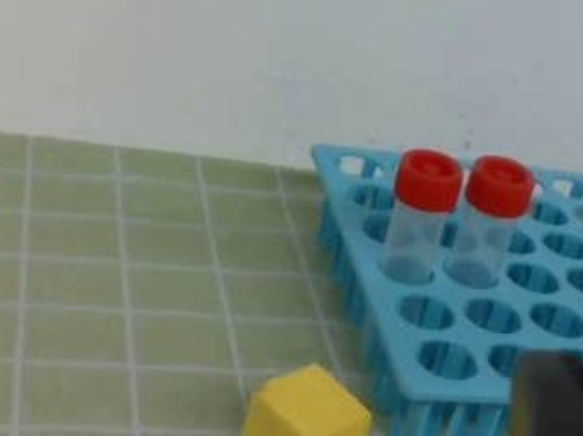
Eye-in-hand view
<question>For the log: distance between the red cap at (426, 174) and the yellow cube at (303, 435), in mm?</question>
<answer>Around 130 mm.</answer>
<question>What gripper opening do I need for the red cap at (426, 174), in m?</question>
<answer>Around 0.029 m.</answer>
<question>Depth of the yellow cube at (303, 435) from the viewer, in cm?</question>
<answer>Around 43.7 cm.</answer>
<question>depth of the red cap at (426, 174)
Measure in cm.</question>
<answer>Around 50.0 cm.</answer>
